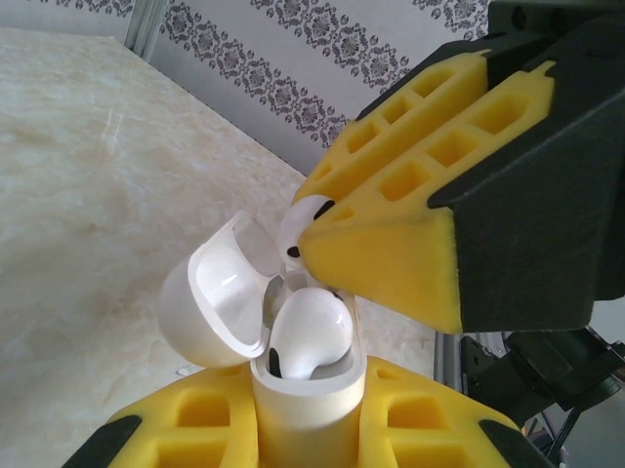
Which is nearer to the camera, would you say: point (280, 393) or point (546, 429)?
Point (280, 393).

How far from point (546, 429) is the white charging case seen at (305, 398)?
About 0.51 m.

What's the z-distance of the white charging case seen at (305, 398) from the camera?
About 0.06 m.

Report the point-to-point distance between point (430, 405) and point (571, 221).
About 0.04 m.

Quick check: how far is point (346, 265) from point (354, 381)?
About 0.03 m.

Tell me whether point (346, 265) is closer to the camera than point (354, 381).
No.

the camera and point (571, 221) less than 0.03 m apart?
No.

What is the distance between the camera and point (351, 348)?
About 0.07 m.

